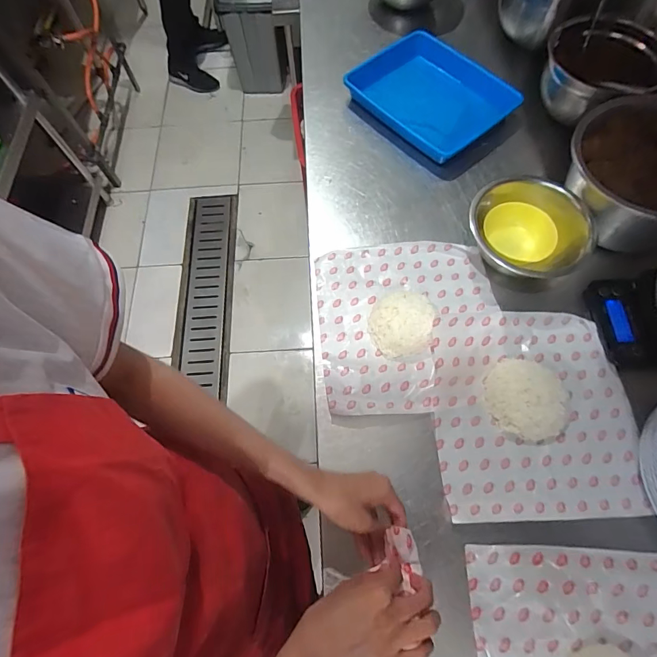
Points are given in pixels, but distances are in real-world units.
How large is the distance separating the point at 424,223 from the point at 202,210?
134.3 cm

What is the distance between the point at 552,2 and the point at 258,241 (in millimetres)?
1192

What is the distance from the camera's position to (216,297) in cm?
154.8

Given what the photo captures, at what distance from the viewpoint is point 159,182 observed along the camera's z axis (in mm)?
1791

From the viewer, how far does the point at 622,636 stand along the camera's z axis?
41.2cm

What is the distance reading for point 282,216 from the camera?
1681 millimetres

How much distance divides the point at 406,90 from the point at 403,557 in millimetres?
784

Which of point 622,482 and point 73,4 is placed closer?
point 622,482

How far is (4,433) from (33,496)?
31 mm

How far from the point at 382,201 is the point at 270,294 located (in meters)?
0.943

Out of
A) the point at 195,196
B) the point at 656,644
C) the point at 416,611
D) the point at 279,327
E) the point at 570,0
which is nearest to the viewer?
the point at 416,611

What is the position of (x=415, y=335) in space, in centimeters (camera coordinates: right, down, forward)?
(11.5, 0.9, 51.8)

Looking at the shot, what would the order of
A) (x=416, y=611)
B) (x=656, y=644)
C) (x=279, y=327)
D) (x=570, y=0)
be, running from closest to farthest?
(x=416, y=611) → (x=656, y=644) → (x=570, y=0) → (x=279, y=327)

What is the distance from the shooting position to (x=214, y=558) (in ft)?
1.047

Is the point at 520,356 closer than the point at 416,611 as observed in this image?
No

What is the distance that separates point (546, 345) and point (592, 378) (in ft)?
0.231

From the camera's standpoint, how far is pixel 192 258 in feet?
5.374

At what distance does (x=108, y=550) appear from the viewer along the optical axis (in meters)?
0.197

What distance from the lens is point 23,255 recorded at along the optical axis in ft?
0.769

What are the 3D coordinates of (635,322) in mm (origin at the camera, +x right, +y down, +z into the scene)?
(419, -8, 533)

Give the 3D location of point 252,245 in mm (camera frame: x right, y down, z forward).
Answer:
(-318, -344, 1627)

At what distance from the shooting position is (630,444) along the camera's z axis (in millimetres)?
490
